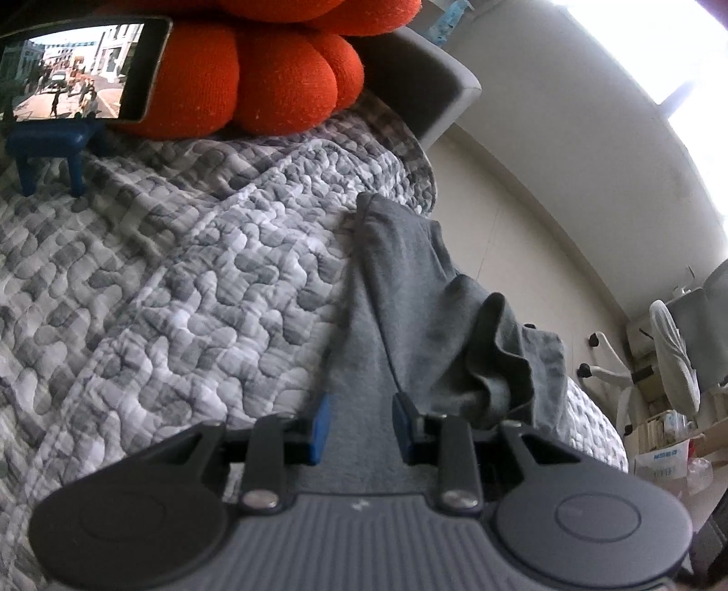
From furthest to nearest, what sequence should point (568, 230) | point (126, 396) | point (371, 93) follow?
point (568, 230)
point (371, 93)
point (126, 396)

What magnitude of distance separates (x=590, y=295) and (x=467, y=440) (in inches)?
86.32

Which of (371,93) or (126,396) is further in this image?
(371,93)

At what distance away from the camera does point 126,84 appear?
0.143 metres

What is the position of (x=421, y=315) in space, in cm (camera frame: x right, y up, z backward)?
(4.7, 0.4, -25.5)

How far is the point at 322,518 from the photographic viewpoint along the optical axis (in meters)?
0.058

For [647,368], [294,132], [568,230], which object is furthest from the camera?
[568,230]

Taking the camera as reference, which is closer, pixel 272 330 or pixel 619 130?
pixel 272 330

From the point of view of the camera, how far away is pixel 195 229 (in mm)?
200

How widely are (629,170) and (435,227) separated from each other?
6.393 ft

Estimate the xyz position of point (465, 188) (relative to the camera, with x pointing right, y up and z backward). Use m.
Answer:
(0.507, 0.628, -1.482)

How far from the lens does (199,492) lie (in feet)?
0.202

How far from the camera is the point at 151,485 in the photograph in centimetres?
6.1

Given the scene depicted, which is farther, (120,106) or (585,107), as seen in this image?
(585,107)

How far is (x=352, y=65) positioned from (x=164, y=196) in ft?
0.889

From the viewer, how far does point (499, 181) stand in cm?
178.6

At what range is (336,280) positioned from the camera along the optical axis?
236mm

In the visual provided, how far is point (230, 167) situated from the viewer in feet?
0.824

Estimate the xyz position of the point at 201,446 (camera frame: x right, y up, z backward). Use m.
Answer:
(-0.043, -0.034, -0.080)

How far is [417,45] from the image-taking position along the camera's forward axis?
1.166ft

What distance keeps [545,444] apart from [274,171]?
0.276 meters

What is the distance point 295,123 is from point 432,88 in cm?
23.2

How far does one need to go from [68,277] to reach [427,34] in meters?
1.635
